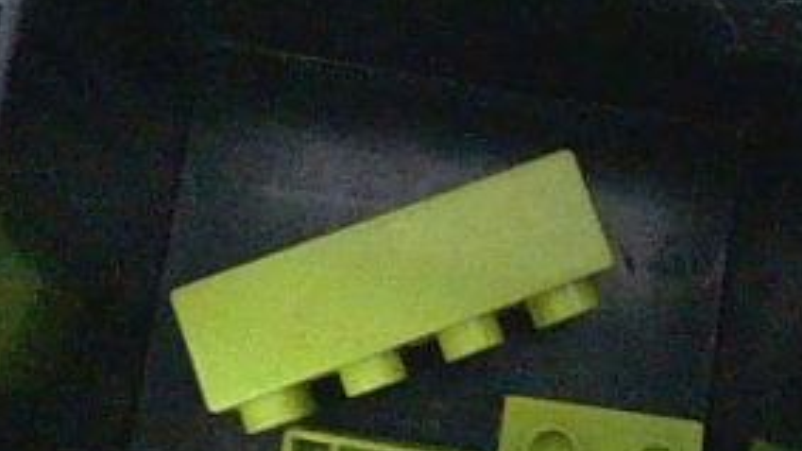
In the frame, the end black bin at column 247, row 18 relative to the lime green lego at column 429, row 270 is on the left.
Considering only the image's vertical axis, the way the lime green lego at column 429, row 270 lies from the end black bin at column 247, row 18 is down.
